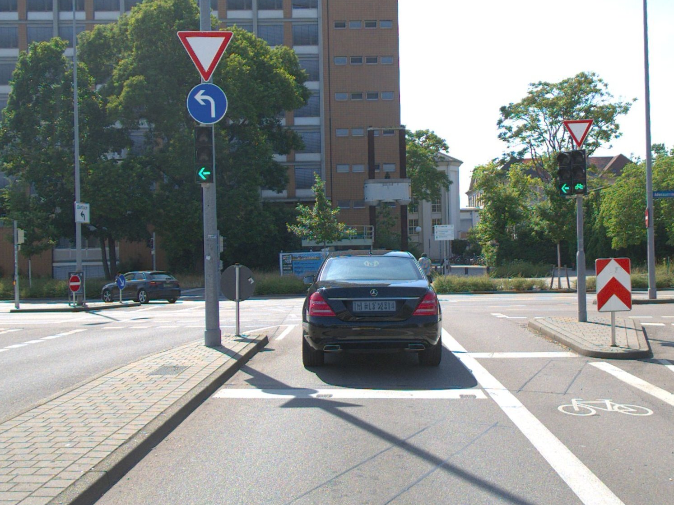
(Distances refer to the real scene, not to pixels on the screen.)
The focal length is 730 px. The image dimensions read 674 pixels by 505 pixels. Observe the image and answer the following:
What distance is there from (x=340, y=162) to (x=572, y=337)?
217 feet

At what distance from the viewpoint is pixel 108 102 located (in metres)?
48.0

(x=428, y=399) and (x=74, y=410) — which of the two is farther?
(x=428, y=399)

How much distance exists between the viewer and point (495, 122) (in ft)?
217

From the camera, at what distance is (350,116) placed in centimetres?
7679

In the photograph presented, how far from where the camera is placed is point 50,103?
157 feet

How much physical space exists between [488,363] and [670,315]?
25.3 feet

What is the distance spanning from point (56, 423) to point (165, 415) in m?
0.87

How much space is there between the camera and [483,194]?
75.6 metres

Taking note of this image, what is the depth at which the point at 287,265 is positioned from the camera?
1929 inches

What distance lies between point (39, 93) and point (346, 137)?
114ft

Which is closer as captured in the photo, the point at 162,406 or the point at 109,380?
the point at 162,406

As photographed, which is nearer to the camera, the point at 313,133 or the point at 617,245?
the point at 617,245

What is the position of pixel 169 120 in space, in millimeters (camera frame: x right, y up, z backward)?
(-11054, 8312, -48751)

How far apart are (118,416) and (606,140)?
64.6 meters

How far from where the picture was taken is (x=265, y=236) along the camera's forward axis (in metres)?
57.9

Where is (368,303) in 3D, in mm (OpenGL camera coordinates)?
(375, -580, -8676)

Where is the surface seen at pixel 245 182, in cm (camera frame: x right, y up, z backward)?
(-633, 464, -5112)

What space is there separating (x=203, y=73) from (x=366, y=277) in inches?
166

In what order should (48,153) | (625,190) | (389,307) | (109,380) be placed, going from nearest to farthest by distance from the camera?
(109,380)
(389,307)
(625,190)
(48,153)

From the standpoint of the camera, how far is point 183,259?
61139mm

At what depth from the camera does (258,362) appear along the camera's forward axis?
33.4 ft

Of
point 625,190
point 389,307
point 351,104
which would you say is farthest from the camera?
point 351,104
